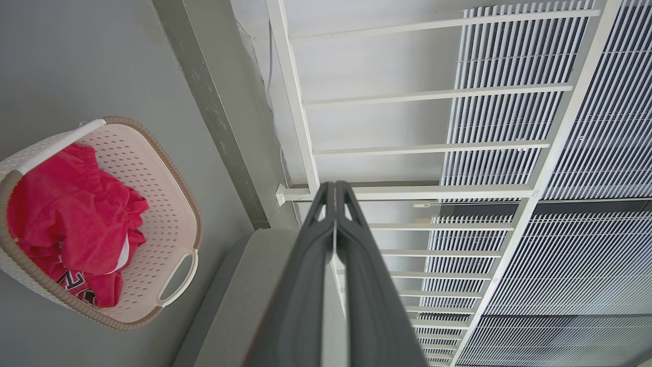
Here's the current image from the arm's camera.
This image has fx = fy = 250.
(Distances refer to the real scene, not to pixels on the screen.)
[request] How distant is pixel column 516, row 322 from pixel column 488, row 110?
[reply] About 143.1 centimeters.
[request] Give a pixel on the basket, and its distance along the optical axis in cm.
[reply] column 168, row 203, 46.3 centimeters
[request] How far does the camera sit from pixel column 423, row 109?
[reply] About 99.3 centimeters.
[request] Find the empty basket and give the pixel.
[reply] Not in frame.
